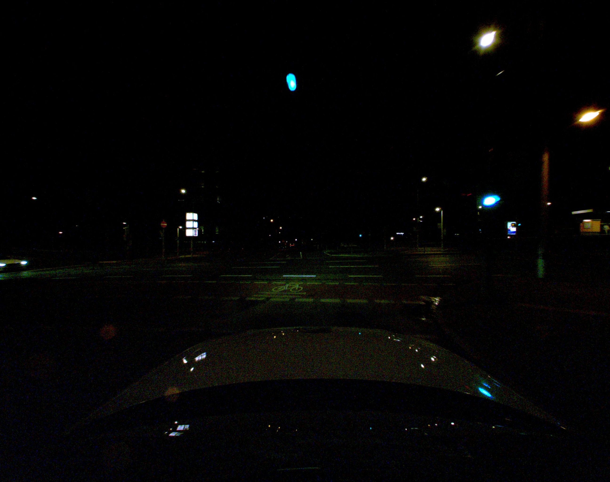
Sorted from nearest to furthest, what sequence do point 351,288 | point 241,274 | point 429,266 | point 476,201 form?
point 476,201 → point 351,288 → point 241,274 → point 429,266

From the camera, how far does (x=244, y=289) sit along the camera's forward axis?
295 inches

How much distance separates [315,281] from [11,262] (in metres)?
24.9

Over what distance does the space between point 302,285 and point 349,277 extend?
105 inches

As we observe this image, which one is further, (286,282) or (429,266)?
(429,266)

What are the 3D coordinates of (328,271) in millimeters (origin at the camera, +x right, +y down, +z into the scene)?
(983, 1628, 11898)

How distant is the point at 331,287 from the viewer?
25.1 feet

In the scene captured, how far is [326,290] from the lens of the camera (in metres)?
7.31

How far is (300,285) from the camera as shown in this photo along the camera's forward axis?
8.15 meters

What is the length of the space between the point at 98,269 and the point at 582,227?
51.9 metres

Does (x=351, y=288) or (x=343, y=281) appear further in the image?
(x=343, y=281)

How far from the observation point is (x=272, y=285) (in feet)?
26.4

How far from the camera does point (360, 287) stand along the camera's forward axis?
767 centimetres

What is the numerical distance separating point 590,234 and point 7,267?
57.3m

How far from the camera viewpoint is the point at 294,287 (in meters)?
7.84

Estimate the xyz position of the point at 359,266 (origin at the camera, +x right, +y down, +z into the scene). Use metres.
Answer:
(3.08, 1.59, 13.86)

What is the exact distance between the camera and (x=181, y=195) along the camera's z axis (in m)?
57.3

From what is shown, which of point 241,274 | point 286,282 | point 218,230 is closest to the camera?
point 286,282

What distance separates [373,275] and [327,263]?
18.7ft

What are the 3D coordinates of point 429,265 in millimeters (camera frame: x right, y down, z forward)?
(7145, 1499, 13596)

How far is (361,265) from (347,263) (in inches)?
49.0

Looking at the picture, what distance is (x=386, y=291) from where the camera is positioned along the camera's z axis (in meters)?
7.17

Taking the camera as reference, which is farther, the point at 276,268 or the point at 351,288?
the point at 276,268
